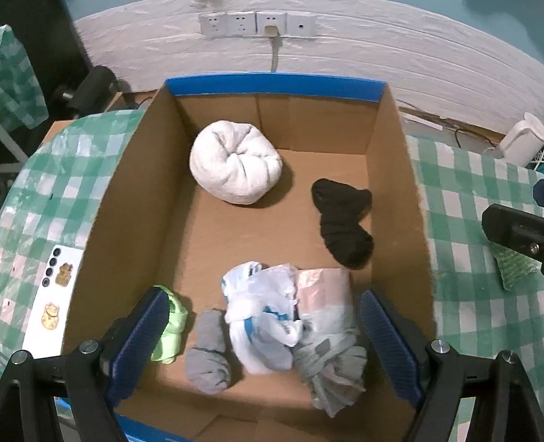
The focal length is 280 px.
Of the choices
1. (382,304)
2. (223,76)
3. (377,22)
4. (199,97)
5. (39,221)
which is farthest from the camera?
(377,22)

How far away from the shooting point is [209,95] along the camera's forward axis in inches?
10.07

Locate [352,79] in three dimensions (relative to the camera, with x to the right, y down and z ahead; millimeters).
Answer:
(74, -127, 218)

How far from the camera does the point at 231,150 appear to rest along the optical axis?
0.253m

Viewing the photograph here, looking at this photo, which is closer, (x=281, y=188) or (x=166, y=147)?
(x=166, y=147)

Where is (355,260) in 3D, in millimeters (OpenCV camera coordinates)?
(72, 34, 228)

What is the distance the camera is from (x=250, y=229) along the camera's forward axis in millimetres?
282

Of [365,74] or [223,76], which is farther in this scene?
[365,74]

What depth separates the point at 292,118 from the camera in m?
0.274

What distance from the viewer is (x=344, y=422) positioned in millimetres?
192

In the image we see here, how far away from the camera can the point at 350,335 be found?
192 mm

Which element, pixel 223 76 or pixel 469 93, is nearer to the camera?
pixel 223 76

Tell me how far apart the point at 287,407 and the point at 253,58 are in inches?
34.21

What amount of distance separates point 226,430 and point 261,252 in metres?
0.170

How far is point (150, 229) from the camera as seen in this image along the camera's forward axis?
0.249m

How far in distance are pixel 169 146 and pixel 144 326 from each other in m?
0.230

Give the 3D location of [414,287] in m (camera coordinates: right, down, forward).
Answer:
(0.092, 0.043, 0.157)

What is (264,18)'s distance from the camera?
616 mm

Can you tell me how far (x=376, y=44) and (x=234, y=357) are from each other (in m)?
0.826

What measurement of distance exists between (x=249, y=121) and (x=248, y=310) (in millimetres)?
194

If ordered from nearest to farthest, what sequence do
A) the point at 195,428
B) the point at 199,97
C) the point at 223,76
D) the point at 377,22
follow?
1. the point at 195,428
2. the point at 223,76
3. the point at 199,97
4. the point at 377,22

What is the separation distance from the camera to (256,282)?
226 millimetres

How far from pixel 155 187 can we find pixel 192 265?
8.7cm
